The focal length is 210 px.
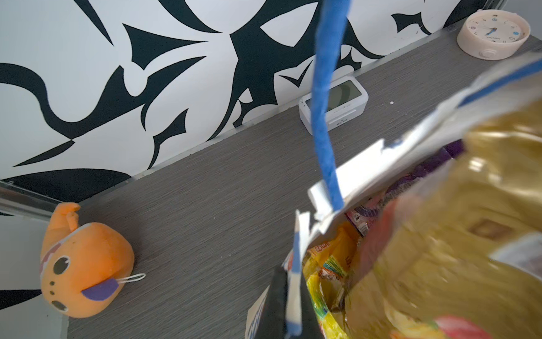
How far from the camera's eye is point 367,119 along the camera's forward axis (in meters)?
0.44

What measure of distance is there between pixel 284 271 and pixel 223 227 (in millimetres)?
329

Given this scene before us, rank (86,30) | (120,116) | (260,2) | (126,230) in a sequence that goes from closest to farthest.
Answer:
(86,30), (260,2), (120,116), (126,230)

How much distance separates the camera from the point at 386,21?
1.533 ft

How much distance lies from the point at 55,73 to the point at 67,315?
33.0 cm

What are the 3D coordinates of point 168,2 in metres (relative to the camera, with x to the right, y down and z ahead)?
(-0.148, -0.229, 0.308)

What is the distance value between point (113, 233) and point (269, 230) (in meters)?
0.26

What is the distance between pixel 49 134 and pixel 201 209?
0.28 m

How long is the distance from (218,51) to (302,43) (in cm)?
17.6

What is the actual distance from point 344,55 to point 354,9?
9.3 centimetres

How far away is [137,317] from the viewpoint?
0.36 metres

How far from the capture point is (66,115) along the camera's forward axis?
0.37m

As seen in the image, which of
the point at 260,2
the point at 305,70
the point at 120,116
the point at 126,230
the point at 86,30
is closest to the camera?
the point at 86,30

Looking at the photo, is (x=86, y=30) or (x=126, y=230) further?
(x=126, y=230)

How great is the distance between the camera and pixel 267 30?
1.271 feet

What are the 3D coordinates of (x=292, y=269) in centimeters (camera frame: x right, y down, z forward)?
(0.9, 3.9, 8.7)

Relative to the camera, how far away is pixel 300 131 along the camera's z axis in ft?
1.51

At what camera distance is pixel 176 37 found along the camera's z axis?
345 millimetres

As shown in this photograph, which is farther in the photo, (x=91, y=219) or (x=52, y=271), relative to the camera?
(x=91, y=219)

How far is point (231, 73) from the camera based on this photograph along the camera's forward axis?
16.77 inches

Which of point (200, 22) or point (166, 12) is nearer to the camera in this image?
point (166, 12)

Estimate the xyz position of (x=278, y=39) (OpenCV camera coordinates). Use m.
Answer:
(0.017, -0.243, 0.409)

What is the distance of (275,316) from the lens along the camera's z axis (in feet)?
0.22
